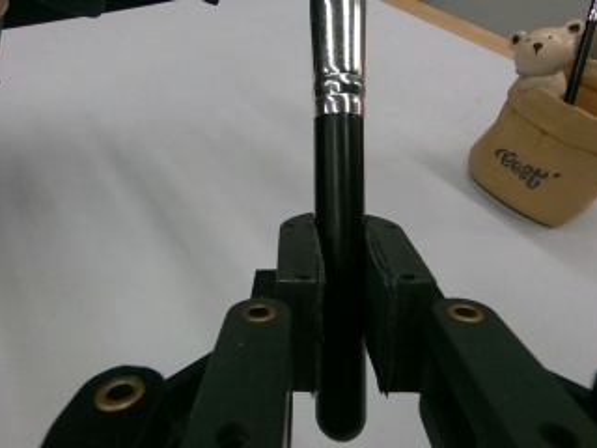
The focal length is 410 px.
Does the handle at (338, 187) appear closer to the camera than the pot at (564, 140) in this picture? Yep
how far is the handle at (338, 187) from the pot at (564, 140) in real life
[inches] About 7.7 inches.
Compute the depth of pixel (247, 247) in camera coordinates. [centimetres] I'd estimate 23.4 centimetres.
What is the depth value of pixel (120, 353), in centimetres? That's 18.8 centimetres.
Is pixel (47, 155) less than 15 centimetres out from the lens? Nope
